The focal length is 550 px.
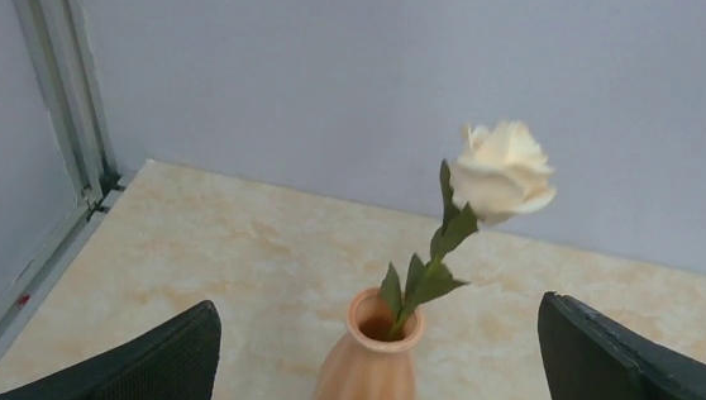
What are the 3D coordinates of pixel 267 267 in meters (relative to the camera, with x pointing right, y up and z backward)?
(-0.068, -0.055, -0.441)

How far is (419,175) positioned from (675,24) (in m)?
0.22

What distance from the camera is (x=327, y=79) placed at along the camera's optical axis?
0.44 meters

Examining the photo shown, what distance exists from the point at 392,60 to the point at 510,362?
9.69 inches

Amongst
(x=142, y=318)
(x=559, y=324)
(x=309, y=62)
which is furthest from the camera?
(x=309, y=62)

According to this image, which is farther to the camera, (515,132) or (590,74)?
(590,74)

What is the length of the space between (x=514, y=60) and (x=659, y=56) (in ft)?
0.34

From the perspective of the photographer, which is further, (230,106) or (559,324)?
(230,106)

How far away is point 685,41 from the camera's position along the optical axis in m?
0.38

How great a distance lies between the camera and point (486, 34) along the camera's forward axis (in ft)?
1.31

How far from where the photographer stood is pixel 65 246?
0.49 m

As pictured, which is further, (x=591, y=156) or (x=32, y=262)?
(x=32, y=262)

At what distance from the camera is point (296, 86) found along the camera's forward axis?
45.3cm

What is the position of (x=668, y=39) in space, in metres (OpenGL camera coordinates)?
(0.222, 0.113, -0.378)

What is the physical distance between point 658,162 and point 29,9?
19.37 inches

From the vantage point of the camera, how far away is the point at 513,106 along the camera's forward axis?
1.412 feet

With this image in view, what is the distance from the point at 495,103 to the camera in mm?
431

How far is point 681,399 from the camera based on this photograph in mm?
76

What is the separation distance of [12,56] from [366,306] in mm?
327

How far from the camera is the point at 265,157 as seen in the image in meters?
0.50

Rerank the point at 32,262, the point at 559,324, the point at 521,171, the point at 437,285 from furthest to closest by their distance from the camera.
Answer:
the point at 32,262
the point at 437,285
the point at 521,171
the point at 559,324

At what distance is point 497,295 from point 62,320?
0.33m

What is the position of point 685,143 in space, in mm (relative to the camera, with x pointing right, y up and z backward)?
(265, 45, -421)
